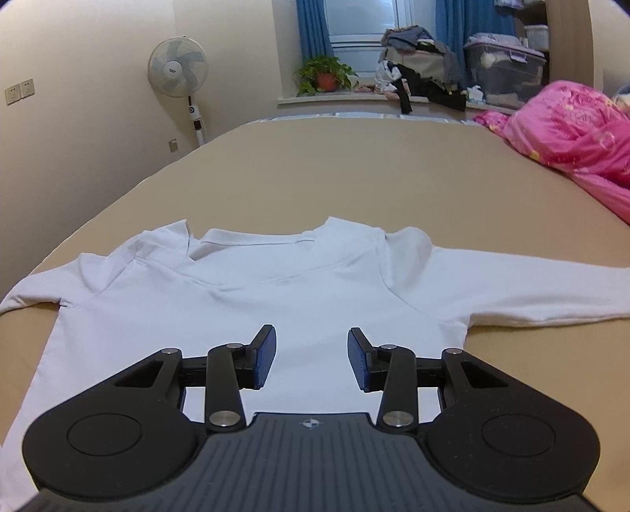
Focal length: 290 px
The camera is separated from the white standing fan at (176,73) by 150.4cm.
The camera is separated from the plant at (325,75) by 195.7cm.
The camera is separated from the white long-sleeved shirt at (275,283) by 35.7cm.
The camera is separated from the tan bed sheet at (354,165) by 70.3cm.
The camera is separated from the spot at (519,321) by 27.7cm.
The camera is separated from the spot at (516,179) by 61.6cm.
